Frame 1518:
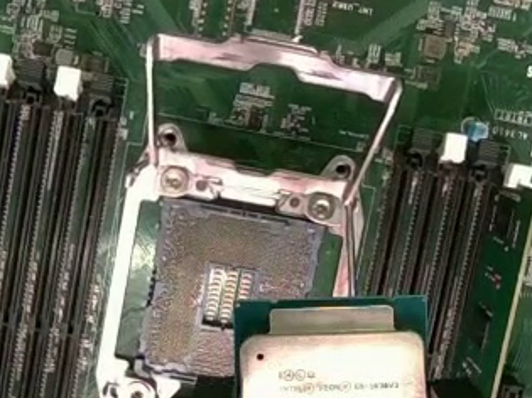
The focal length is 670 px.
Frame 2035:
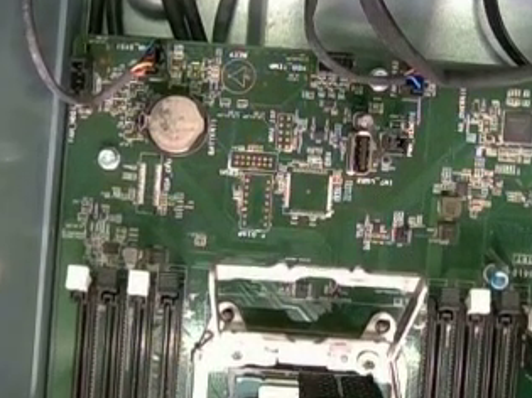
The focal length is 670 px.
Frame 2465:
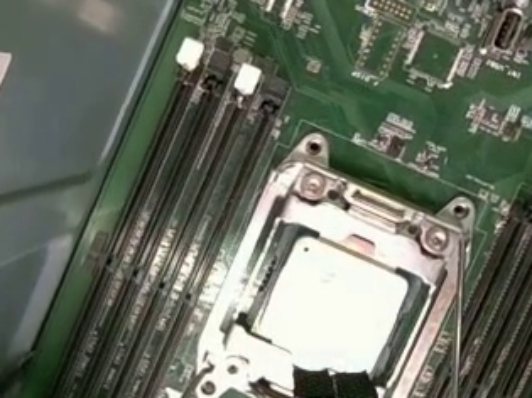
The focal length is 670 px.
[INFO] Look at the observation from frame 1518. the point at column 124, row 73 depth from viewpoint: 8.2 in.
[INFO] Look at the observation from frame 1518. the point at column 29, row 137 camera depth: 8.2 in.
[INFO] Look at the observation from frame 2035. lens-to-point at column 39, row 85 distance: 8.6 in.
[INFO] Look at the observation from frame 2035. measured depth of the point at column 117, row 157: 9.5 in.
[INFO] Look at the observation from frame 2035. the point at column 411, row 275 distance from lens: 9.5 in.
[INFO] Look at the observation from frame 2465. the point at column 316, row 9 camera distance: 8.9 in.
